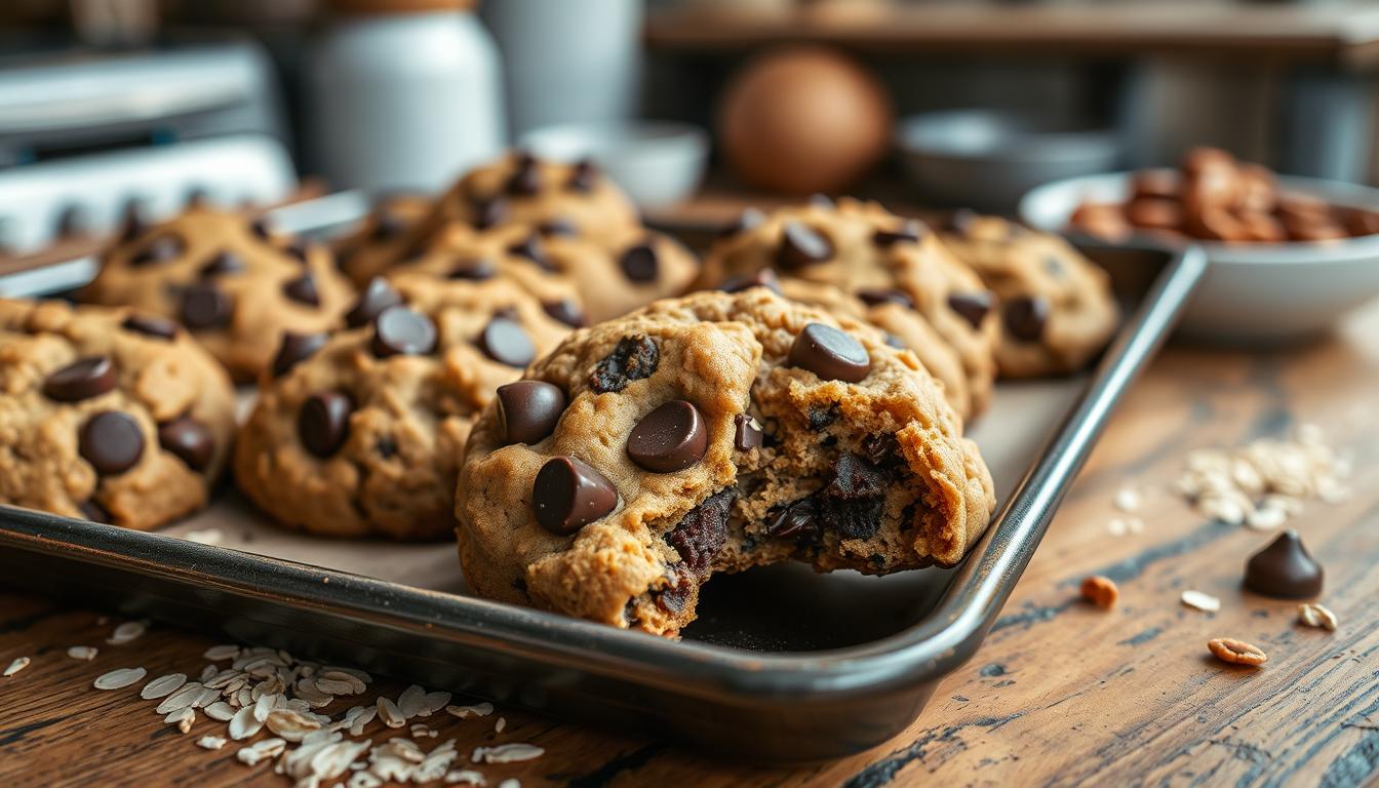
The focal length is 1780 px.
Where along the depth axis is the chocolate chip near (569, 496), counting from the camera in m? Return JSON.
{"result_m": 0.265}

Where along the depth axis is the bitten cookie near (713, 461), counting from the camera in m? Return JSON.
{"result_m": 0.272}

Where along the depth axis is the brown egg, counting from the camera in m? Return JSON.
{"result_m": 0.528}

